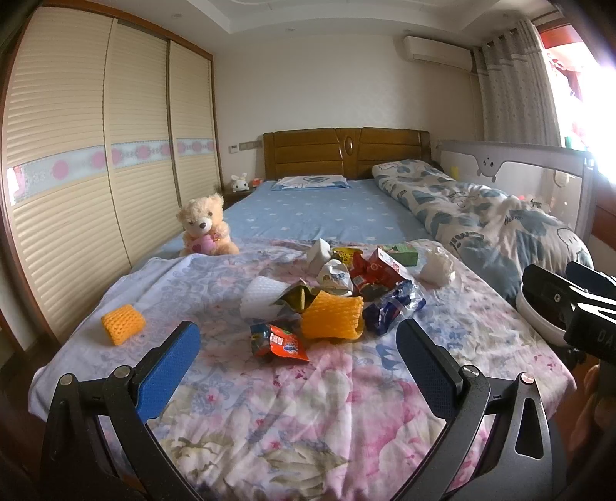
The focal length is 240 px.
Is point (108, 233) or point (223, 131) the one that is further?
point (223, 131)

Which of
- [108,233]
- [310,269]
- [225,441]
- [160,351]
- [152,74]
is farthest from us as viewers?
[152,74]

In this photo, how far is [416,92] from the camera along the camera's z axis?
1.883 metres

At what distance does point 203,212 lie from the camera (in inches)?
24.63

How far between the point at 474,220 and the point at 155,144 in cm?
211.2

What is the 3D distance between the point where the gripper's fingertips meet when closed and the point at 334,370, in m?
0.169

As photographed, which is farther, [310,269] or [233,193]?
[233,193]

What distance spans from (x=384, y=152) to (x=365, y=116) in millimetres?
441

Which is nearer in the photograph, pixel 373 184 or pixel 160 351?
pixel 160 351

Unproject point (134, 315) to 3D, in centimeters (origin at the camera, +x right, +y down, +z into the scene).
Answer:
(-27.6, 10.5, 32.7)

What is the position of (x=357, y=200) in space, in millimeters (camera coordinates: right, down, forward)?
(389, -336, 1470)

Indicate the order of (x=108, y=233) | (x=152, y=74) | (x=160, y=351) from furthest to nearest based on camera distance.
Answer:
(x=152, y=74) → (x=108, y=233) → (x=160, y=351)

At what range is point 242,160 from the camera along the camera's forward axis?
2.521m

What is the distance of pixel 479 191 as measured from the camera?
95.4 centimetres

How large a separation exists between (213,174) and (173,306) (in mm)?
2438

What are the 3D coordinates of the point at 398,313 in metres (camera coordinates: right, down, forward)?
(0.137, 0.082, 0.293)

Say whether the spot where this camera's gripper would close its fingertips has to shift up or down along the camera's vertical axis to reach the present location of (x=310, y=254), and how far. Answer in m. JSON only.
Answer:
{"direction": "up", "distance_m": 0.032}

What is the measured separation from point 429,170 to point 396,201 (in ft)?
2.543

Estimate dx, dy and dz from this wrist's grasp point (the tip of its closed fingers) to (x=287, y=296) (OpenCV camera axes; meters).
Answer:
(-0.010, 0.017, 0.157)

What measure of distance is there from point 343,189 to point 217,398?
6.148ft

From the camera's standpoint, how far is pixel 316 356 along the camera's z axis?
0.282 meters

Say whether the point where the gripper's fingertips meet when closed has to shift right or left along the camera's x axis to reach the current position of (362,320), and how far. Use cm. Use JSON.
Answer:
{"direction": "right", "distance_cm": 9.0}

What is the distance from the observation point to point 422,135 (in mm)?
2031

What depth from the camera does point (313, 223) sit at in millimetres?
1088

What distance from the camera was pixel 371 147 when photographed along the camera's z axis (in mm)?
2184

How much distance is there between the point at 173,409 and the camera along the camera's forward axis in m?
0.203

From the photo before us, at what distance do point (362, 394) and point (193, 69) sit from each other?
2.857 metres
